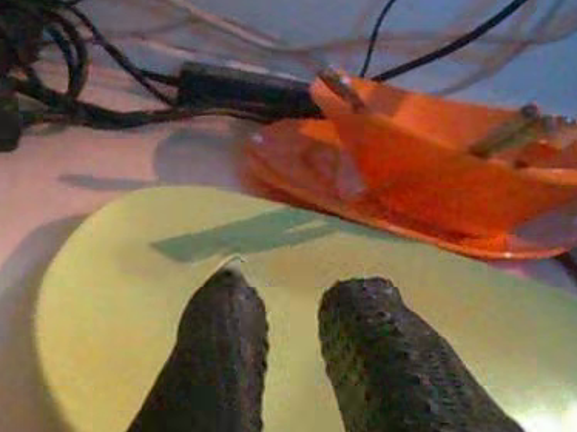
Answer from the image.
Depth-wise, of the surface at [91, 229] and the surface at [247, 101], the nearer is the surface at [91, 229].
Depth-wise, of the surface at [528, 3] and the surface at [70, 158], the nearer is the surface at [70, 158].
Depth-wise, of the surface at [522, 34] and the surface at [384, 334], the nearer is the surface at [384, 334].
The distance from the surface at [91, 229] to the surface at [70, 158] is 5.1 in.
